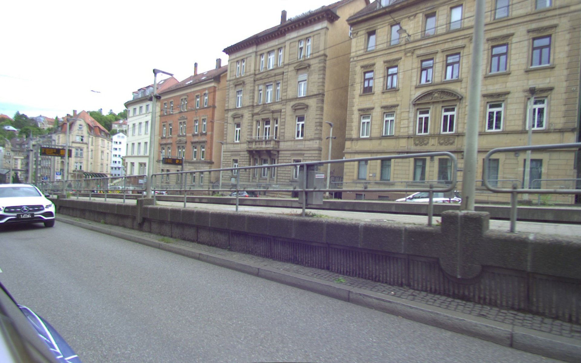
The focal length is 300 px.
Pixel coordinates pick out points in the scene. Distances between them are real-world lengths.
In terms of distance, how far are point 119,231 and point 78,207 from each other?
5292mm

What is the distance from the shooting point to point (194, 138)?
41564mm

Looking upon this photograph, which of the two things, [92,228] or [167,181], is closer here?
[92,228]

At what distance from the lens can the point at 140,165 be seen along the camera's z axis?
53333 millimetres

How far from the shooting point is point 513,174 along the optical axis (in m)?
18.1

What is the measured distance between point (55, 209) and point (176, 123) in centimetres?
3123

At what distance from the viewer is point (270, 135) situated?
31.9m

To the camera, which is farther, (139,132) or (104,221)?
(139,132)

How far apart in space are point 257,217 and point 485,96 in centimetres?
382

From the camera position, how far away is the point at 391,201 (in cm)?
1382

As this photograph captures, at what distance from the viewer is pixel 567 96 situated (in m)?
16.6

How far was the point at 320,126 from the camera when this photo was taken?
27.6m

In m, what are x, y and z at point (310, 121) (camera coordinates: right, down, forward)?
(2.35, -5.37, 28.31)

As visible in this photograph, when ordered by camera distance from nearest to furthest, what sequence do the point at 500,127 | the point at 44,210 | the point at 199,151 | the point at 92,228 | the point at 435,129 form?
the point at 92,228 → the point at 44,210 → the point at 435,129 → the point at 500,127 → the point at 199,151

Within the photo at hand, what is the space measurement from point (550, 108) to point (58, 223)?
2548 cm

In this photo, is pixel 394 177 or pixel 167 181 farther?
pixel 167 181

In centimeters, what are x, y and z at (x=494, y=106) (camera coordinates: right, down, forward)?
(1517, -527, 2198)

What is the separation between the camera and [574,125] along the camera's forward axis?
16.4 m

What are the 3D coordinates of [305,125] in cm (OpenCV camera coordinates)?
(189, -509, 2868)

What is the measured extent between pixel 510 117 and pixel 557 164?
3590mm

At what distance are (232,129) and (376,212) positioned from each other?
31.8m

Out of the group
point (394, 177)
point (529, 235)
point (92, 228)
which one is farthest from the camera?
point (92, 228)

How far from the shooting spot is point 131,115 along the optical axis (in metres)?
55.9
